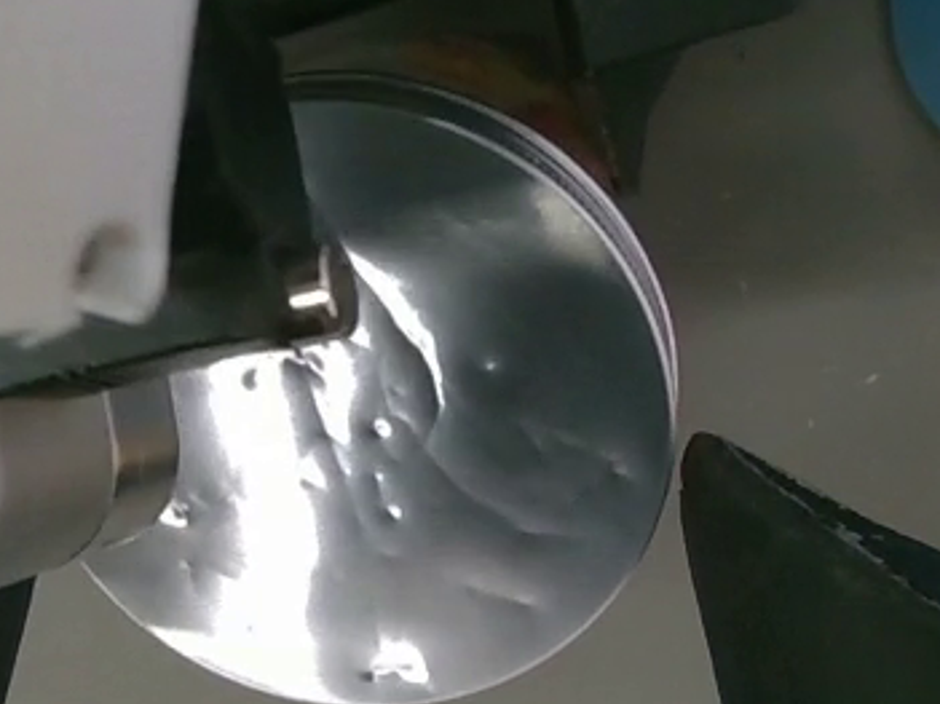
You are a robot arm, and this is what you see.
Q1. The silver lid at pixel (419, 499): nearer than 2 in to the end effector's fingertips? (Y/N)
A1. Y

